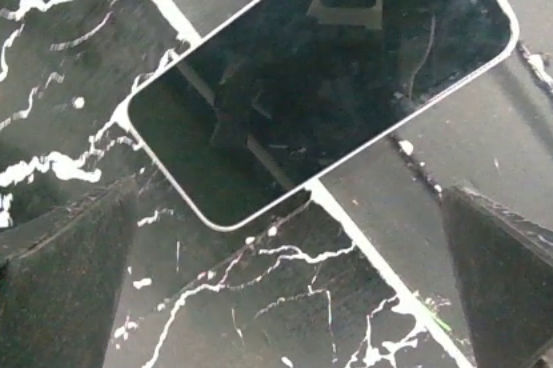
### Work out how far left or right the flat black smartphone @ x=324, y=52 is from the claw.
1.1 cm to the right

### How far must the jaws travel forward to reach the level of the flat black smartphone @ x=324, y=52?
Approximately 6.9 cm

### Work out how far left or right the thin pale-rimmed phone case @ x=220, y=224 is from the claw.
3.3 cm to the left

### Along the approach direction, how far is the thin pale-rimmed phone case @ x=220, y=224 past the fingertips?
Approximately 3.4 cm

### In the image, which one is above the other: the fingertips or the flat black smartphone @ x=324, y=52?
The flat black smartphone @ x=324, y=52

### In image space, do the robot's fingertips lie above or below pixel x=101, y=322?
Above

